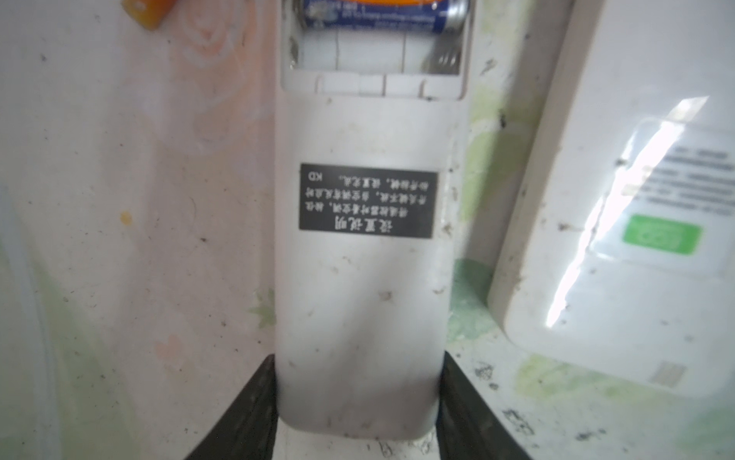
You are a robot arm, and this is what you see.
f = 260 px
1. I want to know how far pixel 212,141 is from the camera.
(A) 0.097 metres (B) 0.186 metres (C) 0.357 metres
A
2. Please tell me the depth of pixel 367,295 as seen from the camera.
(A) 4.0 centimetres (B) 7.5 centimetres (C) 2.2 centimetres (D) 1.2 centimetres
B
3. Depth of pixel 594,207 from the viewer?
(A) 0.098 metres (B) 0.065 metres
B
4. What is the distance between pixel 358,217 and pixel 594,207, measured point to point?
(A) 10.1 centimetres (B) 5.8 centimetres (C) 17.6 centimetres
B
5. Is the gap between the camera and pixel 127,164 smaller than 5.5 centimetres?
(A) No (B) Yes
A
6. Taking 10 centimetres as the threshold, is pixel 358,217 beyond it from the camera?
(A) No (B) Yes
A
